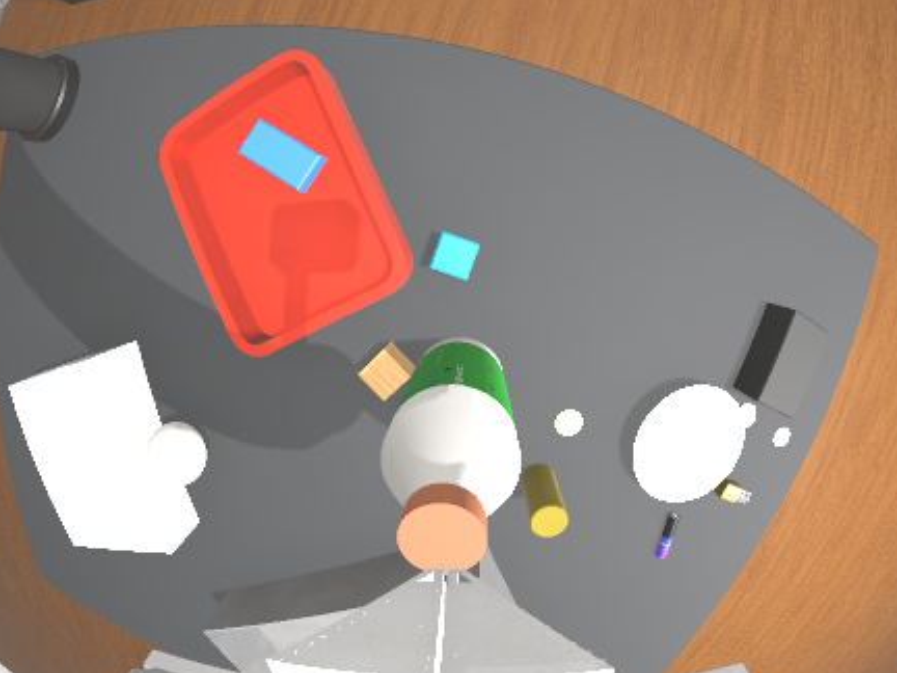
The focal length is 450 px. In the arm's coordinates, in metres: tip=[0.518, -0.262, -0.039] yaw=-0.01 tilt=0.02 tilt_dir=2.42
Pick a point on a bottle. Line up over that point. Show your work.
Bottle: at (451, 453)
Spot straight below the gripper: (450, 527)
Gap right in the image ~ -0.001 m
Gap up in the image ~ 0.012 m
Image right, in the arm's axes = (cos(yaw), sin(yaw)) = (cos(-0.01), sin(-0.01)) = (1.000, -0.010)
Image up, in the arm's axes = (-sin(yaw), cos(yaw)) = (0.010, 1.000)
Move = gap right * image right + gap up * image up = -0.001 * (1.000, -0.010) + 0.012 * (0.010, 1.000) = (-0.001, 0.012) m
Target = tip + move = (0.518, -0.262) + (-0.001, 0.012) = (0.517, -0.250) m
Distance to move = sqrt((-0.001)**2 + 0.012**2) = 0.012 m
Already lined up (within 0.02 m)? 0.012 < 0.02, so yes
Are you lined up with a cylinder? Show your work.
Cylinder: at (545, 501)
Spot straight below the gripper: (450, 527)
Gap right in the image ~ 0.054 m
Gap up in the image ~ -0.070 m (measured parallel to the ground, though from here the point appears above the landing spot)
Image right, in the arm's axes = (cos(yaw), sin(yaw)) = (cos(-0.01), sin(-0.01)) = (1.000, -0.010)
Image up, in the arm's axes = (-sin(yaw), cos(yaw)) = (0.010, 1.000)
Move = gap right * image right + gap up * image up = 0.054 * (1.000, -0.010) + (-0.070) * (0.010, 1.000) = (0.053, -0.071) m
Target = tip + move = (0.518, -0.262) + (0.053, -0.071) = (0.571, -0.333) m
Distance to move = sqrt(0.053**2 + (-0.071)**2) = 0.089 m
Lined up (within 0.02 m)? 0.089 >= 0.02, so no
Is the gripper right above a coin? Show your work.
Coin: at (567, 422)
Spot straight below the gripper: (450, 527)
Gap right in the image ~ 0.075 m
Gap up in the image ~ -0.036 m (measured parallel to the ground, though from here the point appears above the landing spot)
Image right, in the arm's axes = (cos(yaw), sin(yaw)) = (cos(-0.01), sin(-0.01)) = (1.000, -0.010)
Image up, in the arm's axes = (-sin(yaw), cos(yaw)) = (0.010, 1.000)
Move = gap right * image right + gap up * image up = 0.075 * (1.000, -0.010) + (-0.036) * (0.010, 1.000) = (0.075, -0.037) m
Target = tip + move = (0.518, -0.262) + (0.075, -0.037) = (0.593, -0.299) m
Distance to move = sqrt(0.075**2 + (-0.037)**2) = 0.084 m
Lined up (within 0.02 m)? 0.084 >= 0.02, so no
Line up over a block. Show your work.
Block: at (387, 370)
Spot straight below the gripper: (450, 527)
Gap right in the image ~ -0.049 m
Gap up in the image ~ 0.009 m
Image right, in the arm's axes = (cos(yaw), sin(yaw)) = (cos(-0.01), sin(-0.01)) = (1.000, -0.010)
Image up, in the arm's axes = (-sin(yaw), cos(yaw)) = (0.010, 1.000)
Move = gap right * image right + gap up * image up = -0.049 * (1.000, -0.010) + 0.009 * (0.010, 1.000) = (-0.049, 0.009) m
Target = tip + move = (0.518, -0.262) + (-0.049, 0.009) = (0.469, -0.253) m
Distance to move = sqrt((-0.049)**2 + 0.009**2) = 0.050 m
Already lined up (within 0.02 m)? 0.050 >= 0.02, so no
